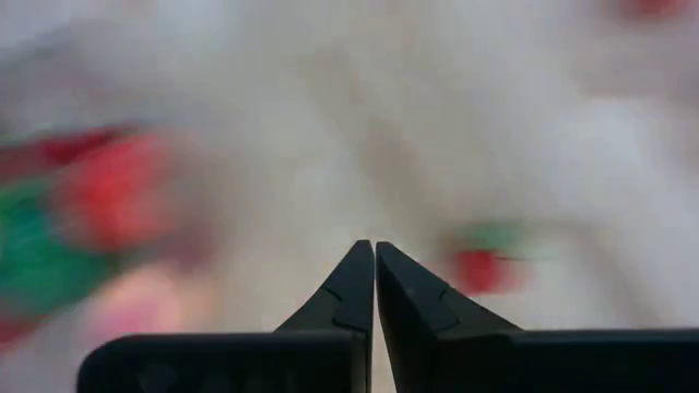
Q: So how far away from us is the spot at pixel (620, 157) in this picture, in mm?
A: I'd say 186 millimetres.
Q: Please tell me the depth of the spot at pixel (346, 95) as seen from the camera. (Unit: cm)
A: 20.2 centimetres from the camera.
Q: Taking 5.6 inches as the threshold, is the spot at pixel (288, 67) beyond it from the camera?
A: yep
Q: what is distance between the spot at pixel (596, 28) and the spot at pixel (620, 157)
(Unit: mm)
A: Just about 68 millimetres.
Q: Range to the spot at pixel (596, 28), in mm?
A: It's about 183 millimetres away.
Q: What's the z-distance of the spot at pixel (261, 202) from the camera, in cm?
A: Estimated at 21.3 centimetres.
